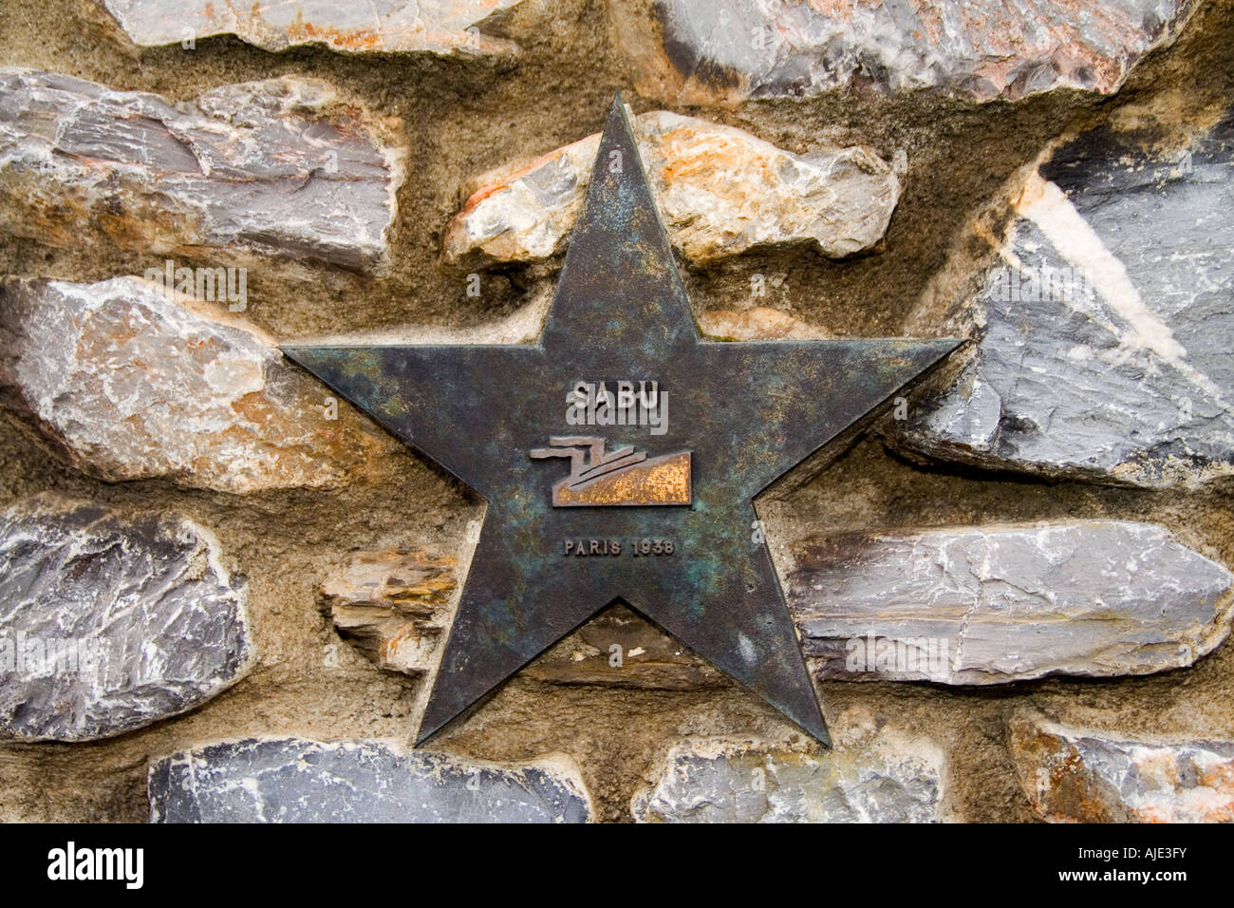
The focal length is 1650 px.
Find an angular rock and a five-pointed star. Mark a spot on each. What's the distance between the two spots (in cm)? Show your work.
Angular rock: at (689, 196), depth ~ 111.4 cm
Five-pointed star: at (702, 422), depth ~ 109.4 cm
Offset across the image ~ 15.3 cm
Depth offset = 111.4 - 109.4 = 2.0 cm
Total distance = sqrt(offset across the image**2 + depth offset**2) = sqrt(15.3**2 + 2.0**2) = 15.4 cm
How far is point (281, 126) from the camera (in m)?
1.124
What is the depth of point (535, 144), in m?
1.147
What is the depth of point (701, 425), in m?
1.094
